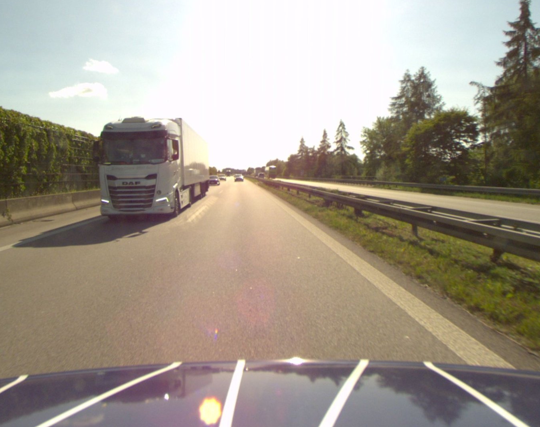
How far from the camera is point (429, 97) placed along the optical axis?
132 feet

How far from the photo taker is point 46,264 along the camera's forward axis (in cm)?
698

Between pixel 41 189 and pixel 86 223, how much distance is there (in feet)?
21.8

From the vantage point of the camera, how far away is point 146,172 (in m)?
11.9

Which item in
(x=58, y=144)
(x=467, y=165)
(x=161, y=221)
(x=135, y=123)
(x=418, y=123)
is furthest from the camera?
(x=418, y=123)

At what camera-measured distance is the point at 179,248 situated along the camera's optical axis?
27.0 feet

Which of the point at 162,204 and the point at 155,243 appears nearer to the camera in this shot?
the point at 155,243

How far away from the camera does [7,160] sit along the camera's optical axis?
46.6 ft

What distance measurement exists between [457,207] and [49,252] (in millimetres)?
21514

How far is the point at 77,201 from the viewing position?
57.1 feet

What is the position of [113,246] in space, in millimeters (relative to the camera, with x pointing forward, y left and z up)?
(8630, 3820, -790)

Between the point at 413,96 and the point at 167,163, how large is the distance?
36595 millimetres

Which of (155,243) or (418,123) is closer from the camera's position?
(155,243)

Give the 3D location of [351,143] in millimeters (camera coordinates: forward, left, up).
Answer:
(72033, -15720, 13998)

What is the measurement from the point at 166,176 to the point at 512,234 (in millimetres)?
10947

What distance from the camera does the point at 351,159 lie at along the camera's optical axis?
2837 inches

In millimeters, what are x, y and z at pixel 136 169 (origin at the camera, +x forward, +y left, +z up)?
(11813, 4531, 1502)

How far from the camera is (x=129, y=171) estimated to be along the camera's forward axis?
38.7 ft

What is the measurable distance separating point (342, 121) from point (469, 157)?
41341 mm

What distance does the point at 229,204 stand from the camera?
19.5 m

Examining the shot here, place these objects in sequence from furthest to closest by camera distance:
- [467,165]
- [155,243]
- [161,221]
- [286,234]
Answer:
[467,165] > [161,221] > [286,234] > [155,243]

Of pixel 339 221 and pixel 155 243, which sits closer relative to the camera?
pixel 155 243

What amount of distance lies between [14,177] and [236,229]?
1088cm
